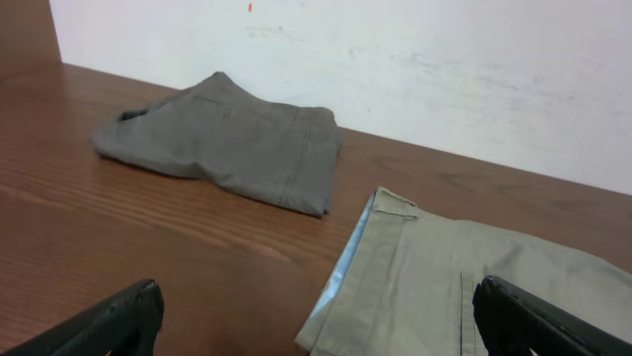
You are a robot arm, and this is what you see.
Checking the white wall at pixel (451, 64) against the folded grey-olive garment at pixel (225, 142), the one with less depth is the folded grey-olive garment.
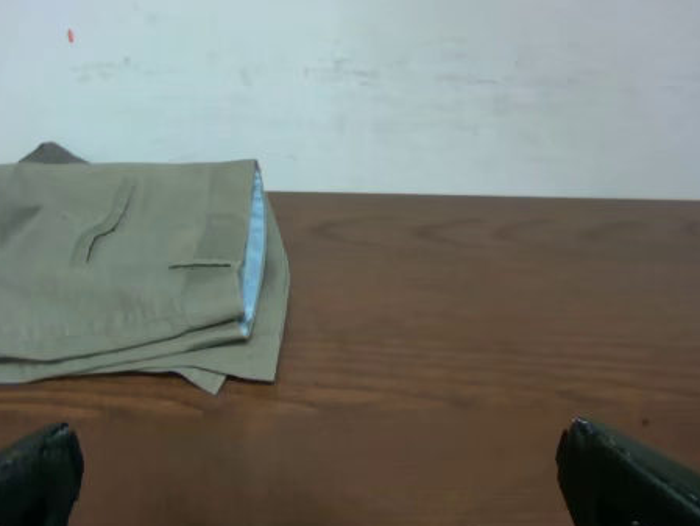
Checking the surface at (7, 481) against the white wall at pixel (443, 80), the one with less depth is the surface at (7, 481).
